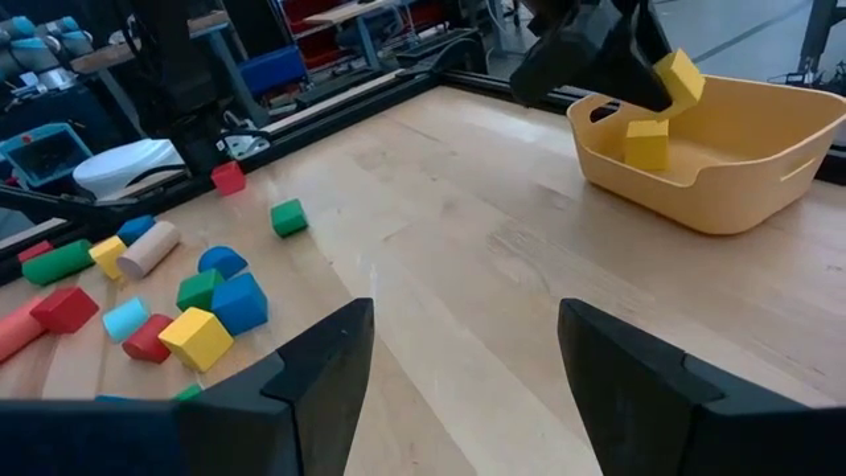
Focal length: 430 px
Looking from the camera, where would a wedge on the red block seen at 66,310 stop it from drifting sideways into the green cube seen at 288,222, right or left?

Right

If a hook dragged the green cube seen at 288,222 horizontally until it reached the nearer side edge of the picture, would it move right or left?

Left

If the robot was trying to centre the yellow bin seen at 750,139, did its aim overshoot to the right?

No

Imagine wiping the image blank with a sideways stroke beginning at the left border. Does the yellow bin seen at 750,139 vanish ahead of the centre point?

No

